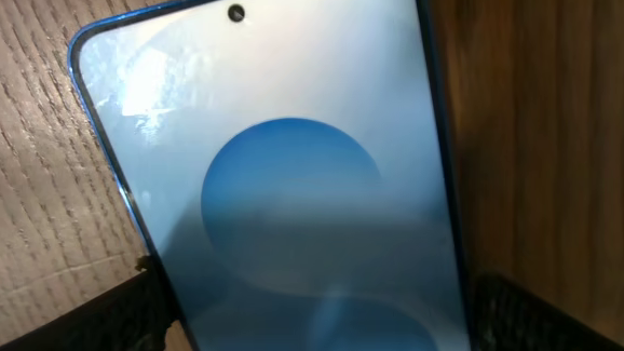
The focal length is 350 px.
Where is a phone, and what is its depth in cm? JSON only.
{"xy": [260, 89], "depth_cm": 7.5}
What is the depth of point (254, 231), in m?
0.09
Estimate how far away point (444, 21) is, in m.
0.08
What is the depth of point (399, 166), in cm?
8.1
